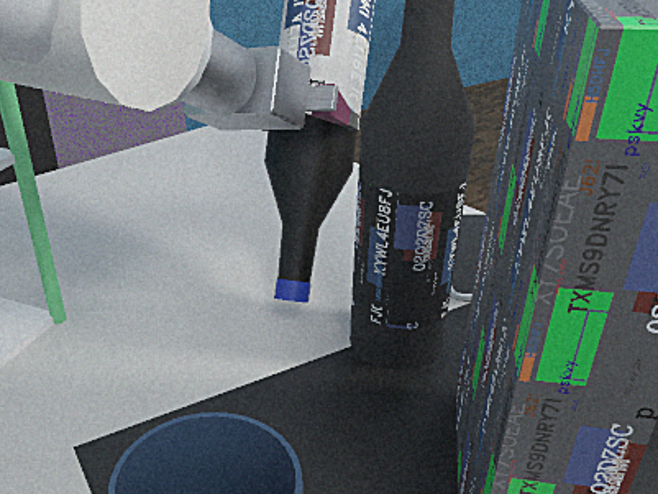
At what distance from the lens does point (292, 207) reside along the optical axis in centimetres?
56.4

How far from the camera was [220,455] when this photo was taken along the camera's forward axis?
363 millimetres

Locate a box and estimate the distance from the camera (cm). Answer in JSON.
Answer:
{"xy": [598, 256], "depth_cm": 23.9}

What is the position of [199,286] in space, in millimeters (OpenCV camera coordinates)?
(-123, 37, 631)

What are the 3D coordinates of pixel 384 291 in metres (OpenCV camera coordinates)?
(0.040, 0.033, 0.501)

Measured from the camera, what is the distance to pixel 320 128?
551 millimetres

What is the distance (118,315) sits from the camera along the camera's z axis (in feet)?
1.923

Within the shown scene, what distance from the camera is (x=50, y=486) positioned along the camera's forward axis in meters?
0.419

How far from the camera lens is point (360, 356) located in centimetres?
54.6

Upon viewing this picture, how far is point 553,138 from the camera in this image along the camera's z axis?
251 mm

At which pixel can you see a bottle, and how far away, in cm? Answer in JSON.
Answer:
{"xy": [337, 56], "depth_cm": 55.5}

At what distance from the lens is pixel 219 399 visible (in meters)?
0.496
